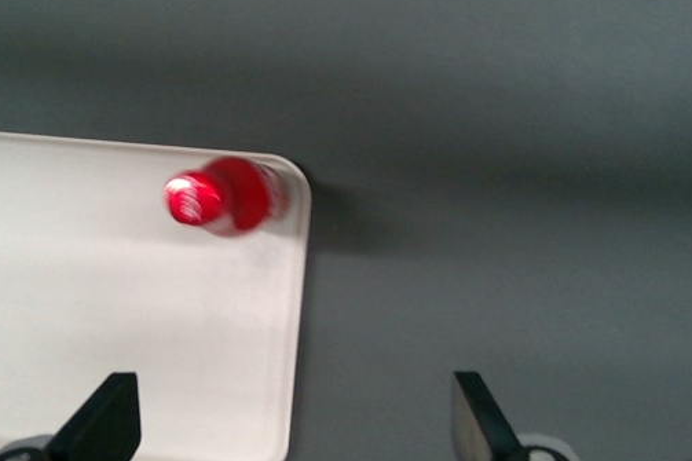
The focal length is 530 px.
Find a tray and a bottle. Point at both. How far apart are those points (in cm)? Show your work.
Tray: at (39, 271), depth ≈ 45.2 cm
Bottle: at (226, 198), depth ≈ 29.4 cm
Offset in the image plane ≈ 20.0 cm
Depth offset = 45.2 - 29.4 = 15.8 cm
Distance = √(offset in the image plane² + depth offset²) = √(20.0² + 15.8²) = 25.5 cm
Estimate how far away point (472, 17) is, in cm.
43.2
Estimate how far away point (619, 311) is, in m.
0.428
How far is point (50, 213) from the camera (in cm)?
45.1
